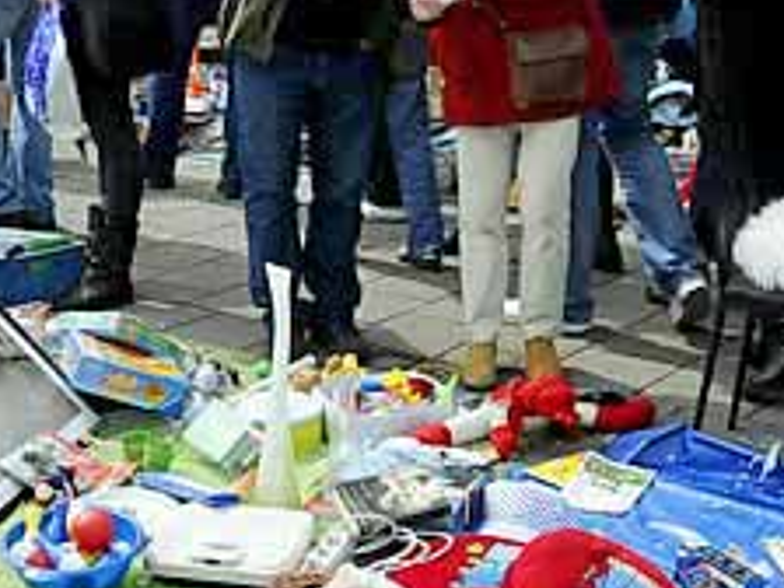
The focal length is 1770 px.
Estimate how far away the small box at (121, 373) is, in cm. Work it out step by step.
Opposite edges: (52, 353), (191, 393)
True span ≈ 38.5 cm
Apparent span = sqrt((191 - 52)^2 + (393 - 353)^2) = 145 px
Distance = focal length * true span / apparent span = 1770 * 38.5 / 145 = 470.0 cm
